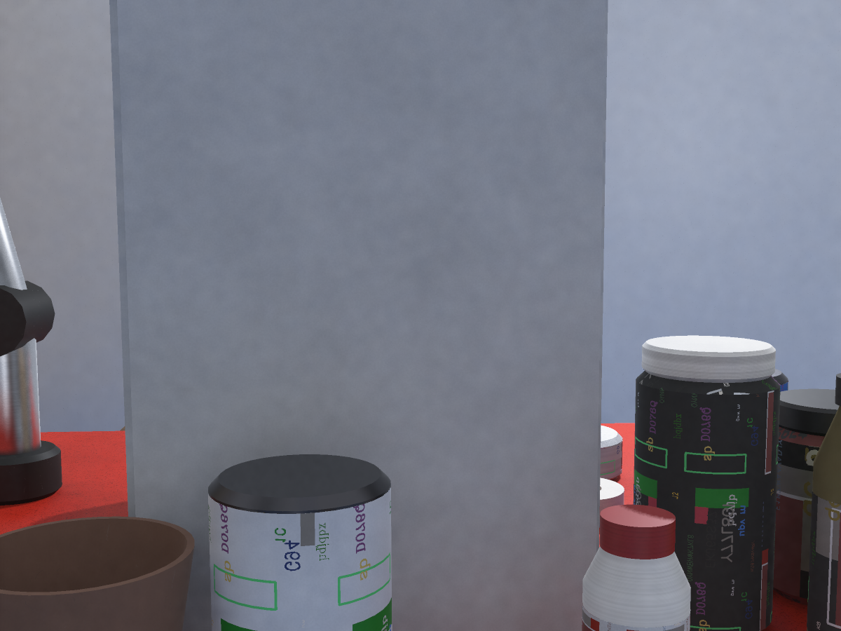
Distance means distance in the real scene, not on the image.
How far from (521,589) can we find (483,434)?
0.083 m

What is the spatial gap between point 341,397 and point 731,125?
3522 mm

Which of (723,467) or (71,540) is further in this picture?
(723,467)

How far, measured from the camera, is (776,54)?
363.5 centimetres

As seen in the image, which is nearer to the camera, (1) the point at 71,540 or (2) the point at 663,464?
(1) the point at 71,540

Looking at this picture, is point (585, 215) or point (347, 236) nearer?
point (347, 236)

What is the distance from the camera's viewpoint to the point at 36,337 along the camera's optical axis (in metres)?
0.760

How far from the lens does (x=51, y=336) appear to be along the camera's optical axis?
4.460 meters

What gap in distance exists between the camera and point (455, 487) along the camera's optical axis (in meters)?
0.484

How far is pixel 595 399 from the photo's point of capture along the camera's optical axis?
0.499m

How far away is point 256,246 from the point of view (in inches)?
17.59

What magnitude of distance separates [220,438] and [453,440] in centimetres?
11.0

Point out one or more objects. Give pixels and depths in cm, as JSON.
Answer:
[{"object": "bottle", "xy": [636, 574], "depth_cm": 39.2}]

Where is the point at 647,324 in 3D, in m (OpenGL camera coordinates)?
(0.873, -0.034, -3.846)

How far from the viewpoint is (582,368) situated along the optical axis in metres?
0.495

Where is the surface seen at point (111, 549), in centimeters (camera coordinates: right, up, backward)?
(-13.6, -10.3, -44.1)

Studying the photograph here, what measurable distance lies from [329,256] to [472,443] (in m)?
0.114

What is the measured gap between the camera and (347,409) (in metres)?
0.466
